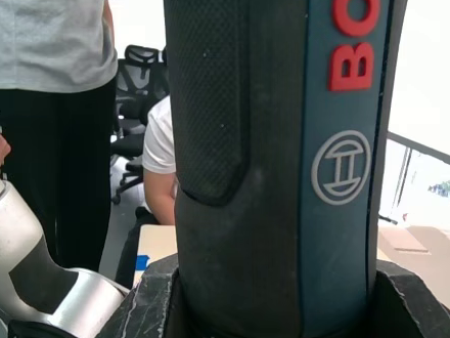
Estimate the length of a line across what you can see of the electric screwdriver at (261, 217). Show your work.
Actual size ~ 3.4 cm
Edges: (176, 217), (376, 217)
Apparent size = 376 - 176 = 200 px
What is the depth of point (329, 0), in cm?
5.3
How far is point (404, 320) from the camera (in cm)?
6.6
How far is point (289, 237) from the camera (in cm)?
6.1
